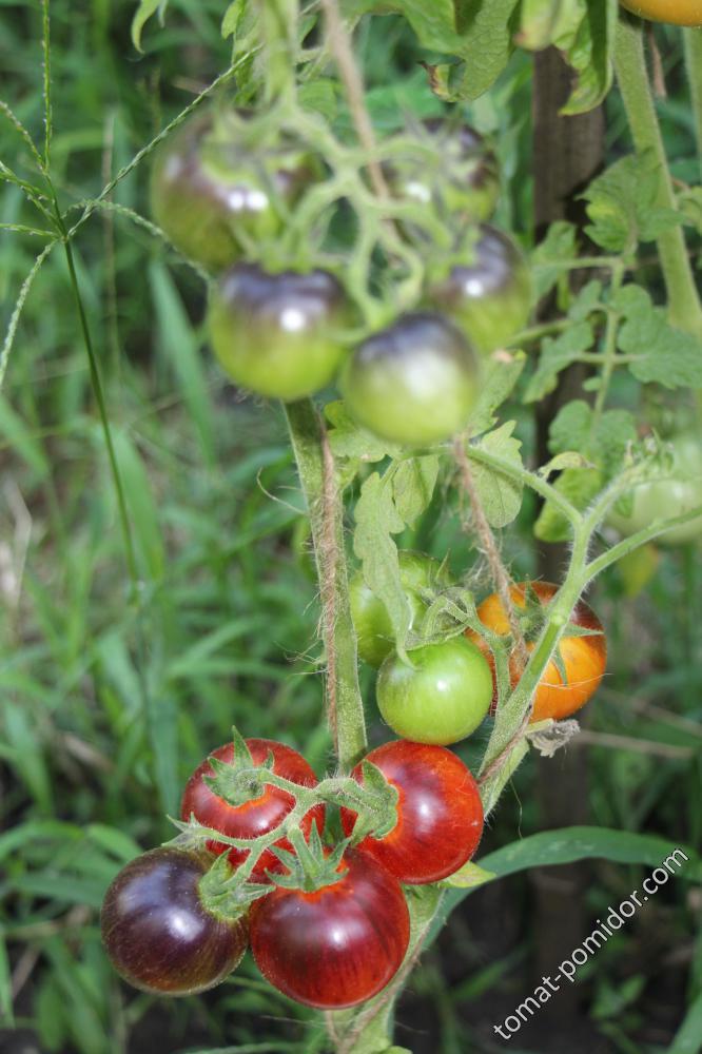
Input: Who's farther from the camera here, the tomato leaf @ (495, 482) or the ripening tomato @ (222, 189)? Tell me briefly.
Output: The tomato leaf is the more distant one.
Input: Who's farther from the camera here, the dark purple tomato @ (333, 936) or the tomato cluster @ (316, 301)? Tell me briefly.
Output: The dark purple tomato is the more distant one.
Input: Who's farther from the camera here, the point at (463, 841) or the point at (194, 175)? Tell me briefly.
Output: The point at (463, 841) is the more distant one.
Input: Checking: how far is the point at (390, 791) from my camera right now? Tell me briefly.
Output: Looks like 43.2 centimeters.
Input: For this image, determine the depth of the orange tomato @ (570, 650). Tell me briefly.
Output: About 47.3 centimeters.
